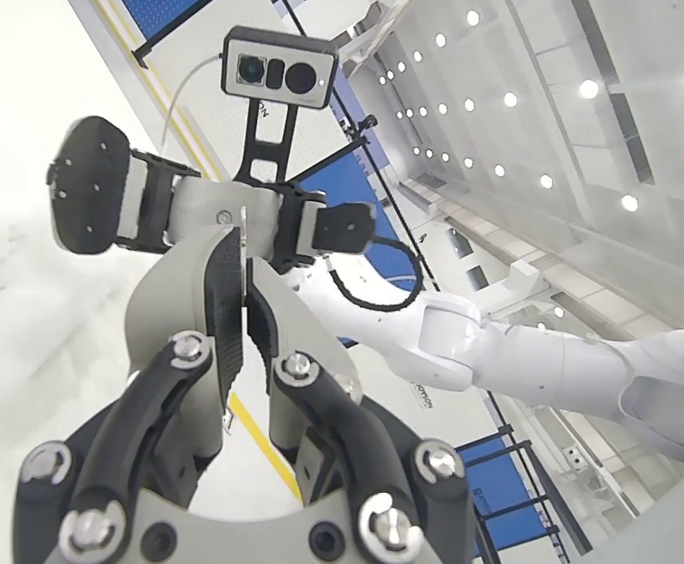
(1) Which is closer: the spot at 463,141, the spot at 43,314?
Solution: the spot at 43,314
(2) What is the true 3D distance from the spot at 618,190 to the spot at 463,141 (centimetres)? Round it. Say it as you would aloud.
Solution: two hundred forty-six centimetres
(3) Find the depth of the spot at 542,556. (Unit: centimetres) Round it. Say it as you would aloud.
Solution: three hundred fifty-six centimetres
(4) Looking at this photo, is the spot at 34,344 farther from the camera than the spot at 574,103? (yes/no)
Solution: no
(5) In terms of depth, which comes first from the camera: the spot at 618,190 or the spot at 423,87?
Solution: the spot at 618,190
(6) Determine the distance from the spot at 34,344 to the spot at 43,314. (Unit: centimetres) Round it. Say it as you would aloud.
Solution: three centimetres
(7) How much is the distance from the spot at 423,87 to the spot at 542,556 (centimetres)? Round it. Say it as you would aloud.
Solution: six hundred ten centimetres
